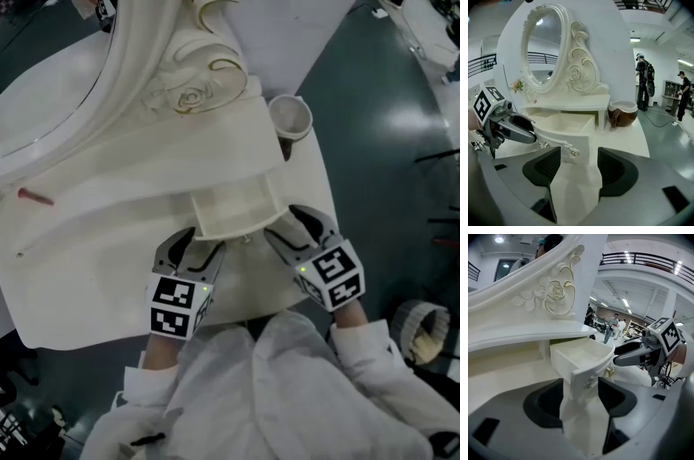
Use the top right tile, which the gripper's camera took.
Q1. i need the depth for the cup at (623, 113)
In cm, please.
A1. Approximately 17.0cm.

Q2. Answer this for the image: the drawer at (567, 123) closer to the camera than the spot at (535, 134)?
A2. No

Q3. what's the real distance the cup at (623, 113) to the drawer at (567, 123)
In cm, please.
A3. roughly 18.2cm

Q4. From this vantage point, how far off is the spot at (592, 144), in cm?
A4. It's 16.6cm away.

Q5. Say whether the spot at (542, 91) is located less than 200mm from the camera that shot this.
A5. No

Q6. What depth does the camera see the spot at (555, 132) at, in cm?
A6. It's roughly 10.2cm from the lens.

